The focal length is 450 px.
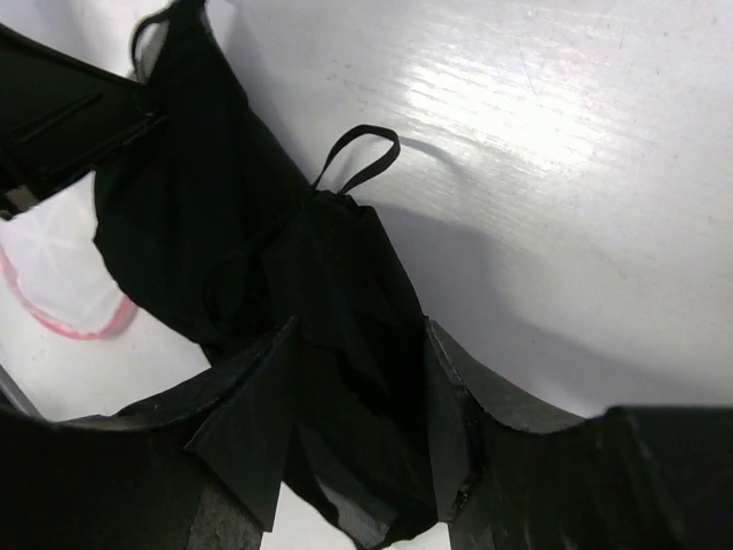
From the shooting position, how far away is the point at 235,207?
0.221 meters

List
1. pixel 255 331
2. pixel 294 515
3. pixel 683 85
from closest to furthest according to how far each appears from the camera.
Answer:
pixel 683 85 → pixel 255 331 → pixel 294 515

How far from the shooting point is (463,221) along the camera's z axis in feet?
0.600

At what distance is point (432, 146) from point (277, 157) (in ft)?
0.258

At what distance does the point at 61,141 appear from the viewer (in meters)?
0.195

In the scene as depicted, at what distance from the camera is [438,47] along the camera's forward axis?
0.178 meters

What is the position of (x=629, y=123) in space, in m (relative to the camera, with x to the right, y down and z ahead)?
(0.084, -0.049, 0.147)

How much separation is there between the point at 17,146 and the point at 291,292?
0.406 ft

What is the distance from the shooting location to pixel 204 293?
0.226 metres

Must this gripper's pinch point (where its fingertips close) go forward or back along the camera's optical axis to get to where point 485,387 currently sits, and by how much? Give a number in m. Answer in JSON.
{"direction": "back", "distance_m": 0.062}

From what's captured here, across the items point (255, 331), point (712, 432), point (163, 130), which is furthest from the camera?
point (163, 130)

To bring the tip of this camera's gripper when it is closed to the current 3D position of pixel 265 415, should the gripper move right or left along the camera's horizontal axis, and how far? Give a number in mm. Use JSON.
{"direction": "left", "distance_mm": 20}

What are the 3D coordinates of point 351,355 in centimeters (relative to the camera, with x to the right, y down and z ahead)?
(-1.0, 3.3, 18.1)

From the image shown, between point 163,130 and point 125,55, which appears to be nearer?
point 163,130

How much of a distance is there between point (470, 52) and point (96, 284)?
0.305 metres

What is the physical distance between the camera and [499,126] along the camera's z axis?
0.170 metres

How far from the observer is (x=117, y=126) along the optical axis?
0.216 metres

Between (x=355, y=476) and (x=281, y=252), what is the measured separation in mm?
100

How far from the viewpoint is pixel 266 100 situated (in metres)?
0.231

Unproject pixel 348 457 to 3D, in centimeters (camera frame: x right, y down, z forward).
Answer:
(-1.1, 7.8, 18.9)

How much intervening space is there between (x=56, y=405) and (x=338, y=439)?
1.223 ft

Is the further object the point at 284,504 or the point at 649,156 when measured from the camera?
the point at 284,504

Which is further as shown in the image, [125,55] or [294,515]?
[125,55]

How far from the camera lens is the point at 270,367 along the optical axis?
0.106 meters

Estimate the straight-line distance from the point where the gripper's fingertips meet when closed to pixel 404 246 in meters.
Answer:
0.061

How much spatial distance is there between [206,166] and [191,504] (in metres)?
0.194

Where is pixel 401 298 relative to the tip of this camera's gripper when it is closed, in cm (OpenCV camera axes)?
(1.6, -0.8, 3.9)
